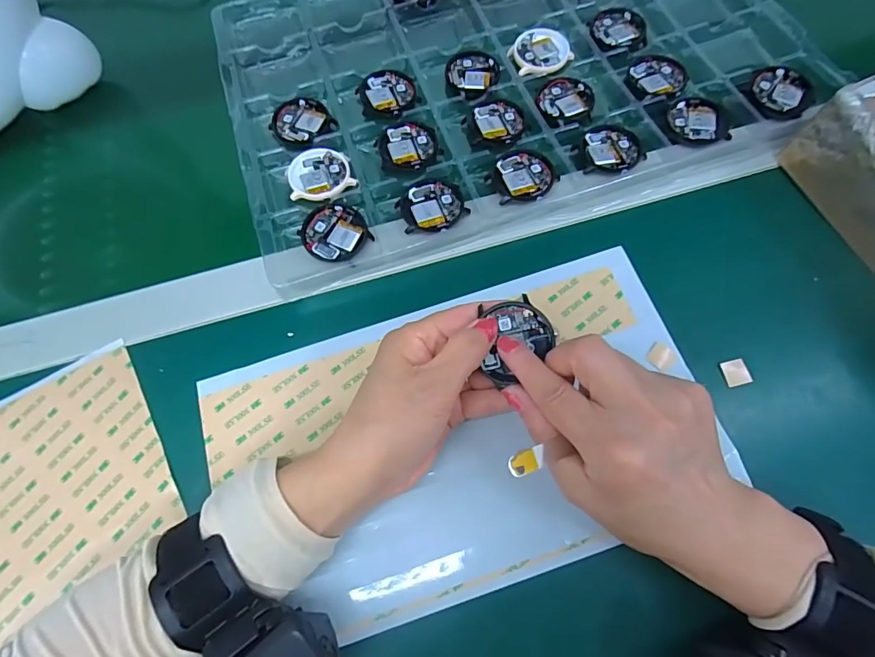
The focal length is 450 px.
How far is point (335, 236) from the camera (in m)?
0.312
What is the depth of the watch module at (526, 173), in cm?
32.5
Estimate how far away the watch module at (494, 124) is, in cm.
34.6
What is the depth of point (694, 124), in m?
0.333
